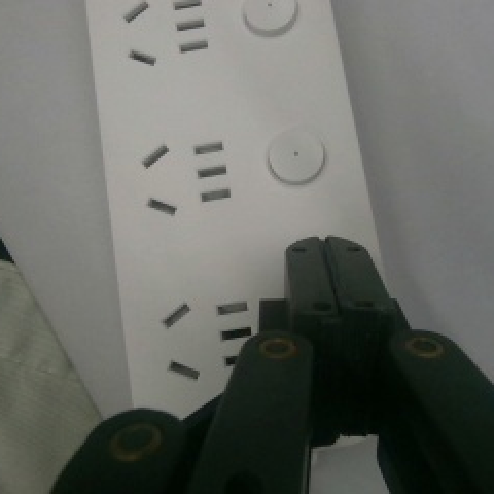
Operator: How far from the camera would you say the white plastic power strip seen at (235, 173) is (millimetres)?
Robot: 116 millimetres
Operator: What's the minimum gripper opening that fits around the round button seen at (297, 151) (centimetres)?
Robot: 1.4 centimetres
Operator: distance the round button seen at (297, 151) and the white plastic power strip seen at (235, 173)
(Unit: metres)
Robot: 0.017 metres
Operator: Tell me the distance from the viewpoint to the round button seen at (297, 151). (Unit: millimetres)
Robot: 115 millimetres
